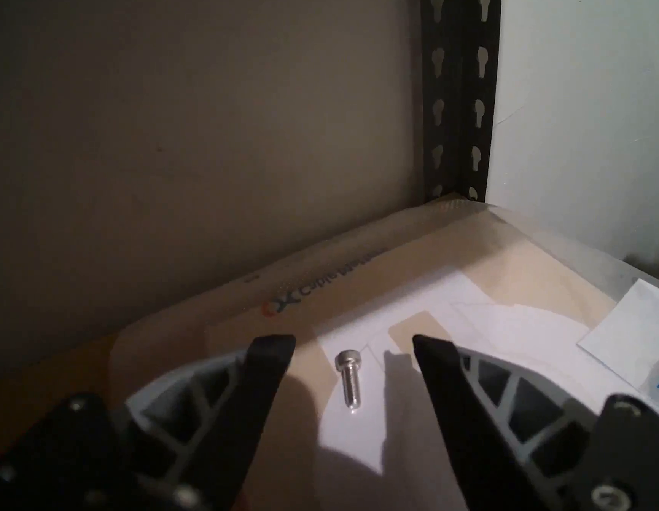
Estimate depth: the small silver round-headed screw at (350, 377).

roughly 0.151 meters

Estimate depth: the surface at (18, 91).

roughly 0.167 meters

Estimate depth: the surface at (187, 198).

roughly 0.243 meters

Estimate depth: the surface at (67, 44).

roughly 0.167 meters

